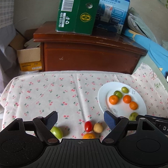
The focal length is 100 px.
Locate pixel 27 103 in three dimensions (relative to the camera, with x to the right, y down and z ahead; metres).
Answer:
(-0.174, 0.056, 0.253)

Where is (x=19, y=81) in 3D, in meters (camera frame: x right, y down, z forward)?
(-0.245, -0.012, 0.305)

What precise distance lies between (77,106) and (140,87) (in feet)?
1.104

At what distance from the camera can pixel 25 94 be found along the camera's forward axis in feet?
0.896

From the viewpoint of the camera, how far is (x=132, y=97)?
358 mm

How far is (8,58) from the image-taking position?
1.121ft

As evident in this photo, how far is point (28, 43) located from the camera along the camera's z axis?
20.04 inches

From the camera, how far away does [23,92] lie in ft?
0.911

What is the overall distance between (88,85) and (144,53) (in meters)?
0.327

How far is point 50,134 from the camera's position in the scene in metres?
0.064

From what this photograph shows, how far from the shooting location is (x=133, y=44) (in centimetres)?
36.8

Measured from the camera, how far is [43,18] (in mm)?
518

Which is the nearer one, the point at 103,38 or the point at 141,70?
the point at 103,38

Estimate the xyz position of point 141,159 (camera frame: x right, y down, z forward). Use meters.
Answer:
(0.034, 0.043, 0.035)

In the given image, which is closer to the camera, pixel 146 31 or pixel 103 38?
pixel 103 38

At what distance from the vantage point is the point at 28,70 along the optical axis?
1.513 feet

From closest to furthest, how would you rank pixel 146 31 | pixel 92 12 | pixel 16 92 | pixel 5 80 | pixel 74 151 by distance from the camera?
pixel 74 151 → pixel 92 12 → pixel 16 92 → pixel 5 80 → pixel 146 31

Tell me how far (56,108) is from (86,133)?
0.373ft

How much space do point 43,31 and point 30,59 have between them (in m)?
0.208

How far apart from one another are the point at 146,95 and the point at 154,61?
0.551 ft

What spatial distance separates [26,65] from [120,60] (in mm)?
472

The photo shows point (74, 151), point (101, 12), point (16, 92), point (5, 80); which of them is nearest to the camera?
point (74, 151)

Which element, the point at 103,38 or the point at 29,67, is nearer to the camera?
the point at 103,38
